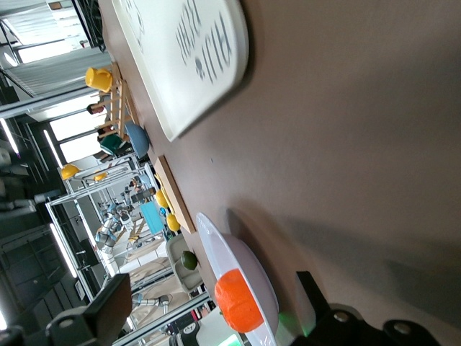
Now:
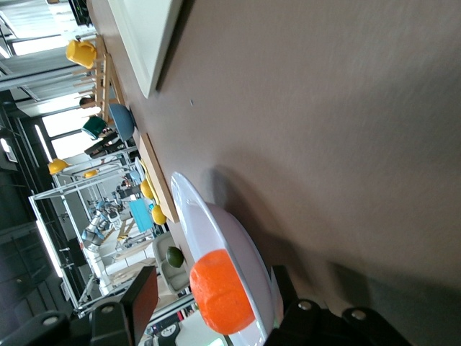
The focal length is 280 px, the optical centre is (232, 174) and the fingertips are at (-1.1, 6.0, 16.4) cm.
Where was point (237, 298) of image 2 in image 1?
[251, 306]
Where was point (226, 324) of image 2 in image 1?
[243, 325]
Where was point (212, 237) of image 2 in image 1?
[229, 260]
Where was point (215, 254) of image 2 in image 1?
[233, 274]
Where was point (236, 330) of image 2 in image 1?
[251, 329]
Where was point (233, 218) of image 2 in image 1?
[244, 245]
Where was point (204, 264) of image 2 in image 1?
[225, 282]
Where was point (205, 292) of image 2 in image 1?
[227, 302]
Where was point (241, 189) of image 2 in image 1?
[251, 227]
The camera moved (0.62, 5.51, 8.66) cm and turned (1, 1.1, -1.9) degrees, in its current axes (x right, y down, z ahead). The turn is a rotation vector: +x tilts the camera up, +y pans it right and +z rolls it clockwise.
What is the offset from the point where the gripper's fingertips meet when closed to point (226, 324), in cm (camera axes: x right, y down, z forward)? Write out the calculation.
In image 1: (243, 325)
Lens distortion: small
Without the rotation = (243, 325) rotated by (-1, -1.1, 1.9) degrees = (233, 332)
Shift in y = 332 - 324 = 8 px, too small to triangulate
Estimated depth ≈ 23.0 cm
Right of the camera = (x - centre x) × depth / focal length = (226 - 232) × 23.0 / 280 = -0.5 cm
Down from the camera = (y - centre y) × depth / focal length = (324 - 174) × 23.0 / 280 = 12.3 cm
Offset = (right, down, depth) - fingertips = (-0.5, 12.3, 23.0) - (-1.1, 6.0, 16.4) = (0.6, 6.3, 6.6) cm
Would the fingertips close on that exact spot? no
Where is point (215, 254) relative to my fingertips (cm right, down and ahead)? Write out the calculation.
In image 1: (233, 274)
Lens distortion: small
Without the rotation = (233, 274) rotated by (-1, -1.1, 1.9) degrees = (224, 279)
Shift in y = 279 - 254 = 25 px
Pixels from centre = 279 - 174 = 105 px
Depth = (focal length × move down - pixels from centre × move ahead) / shift = (280 × 5.51 - 105 × 8.66) / 25 = (1542.8 - 909.3) / 25 = 633.5 / 25 = 25.3 cm
Right of the camera = (x - centre x) × depth / focal length = (215 - 232) × 25.3 / 280 = -1.5 cm
Down from the camera = (y - centre y) × depth / focal length = (254 - 174) × 25.3 / 280 = 7.2 cm
Offset = (right, down, depth) - fingertips = (-1.5, 7.2, 25.3) - (-1.1, 6.0, 16.4) = (-0.4, 1.2, 8.9) cm
Would the fingertips close on that exact spot? no
